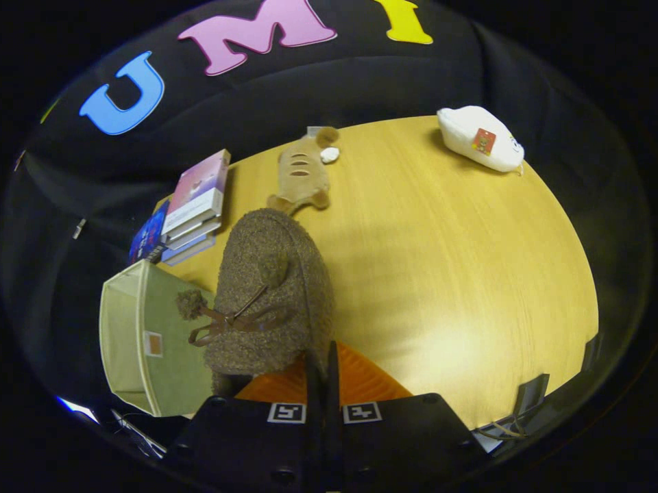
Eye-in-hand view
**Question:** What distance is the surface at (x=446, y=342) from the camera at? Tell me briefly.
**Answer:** The estimated depth of the surface at (x=446, y=342) from the camera is 9.8in.

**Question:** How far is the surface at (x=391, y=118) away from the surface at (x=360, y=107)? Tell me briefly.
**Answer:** Straight-line distance, the surface at (x=391, y=118) to the surface at (x=360, y=107): 4.3in.

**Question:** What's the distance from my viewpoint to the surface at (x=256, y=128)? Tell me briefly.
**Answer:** In camera coordinates, the surface at (x=256, y=128) has a depth of 22.6in.

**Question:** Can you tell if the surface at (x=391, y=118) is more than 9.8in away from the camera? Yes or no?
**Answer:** yes

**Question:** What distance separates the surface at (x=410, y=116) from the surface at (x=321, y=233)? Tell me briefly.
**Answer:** The real-world distance between the surface at (x=410, y=116) and the surface at (x=321, y=233) is approximately 21.8in.

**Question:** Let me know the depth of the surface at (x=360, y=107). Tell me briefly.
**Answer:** From where the picture was taken, the surface at (x=360, y=107) is about 21.5in away.

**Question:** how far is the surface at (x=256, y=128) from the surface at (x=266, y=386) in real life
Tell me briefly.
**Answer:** Straight-line distance, the surface at (x=266, y=386) to the surface at (x=256, y=128): 28.4in.

